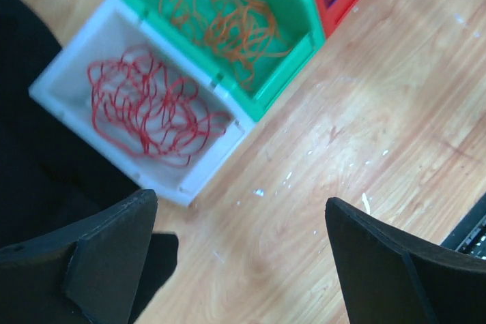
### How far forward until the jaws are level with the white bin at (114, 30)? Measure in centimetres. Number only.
19.8

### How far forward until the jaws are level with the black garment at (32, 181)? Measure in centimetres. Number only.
5.8

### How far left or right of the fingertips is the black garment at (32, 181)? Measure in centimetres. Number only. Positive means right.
-17.2

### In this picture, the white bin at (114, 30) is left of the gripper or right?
left

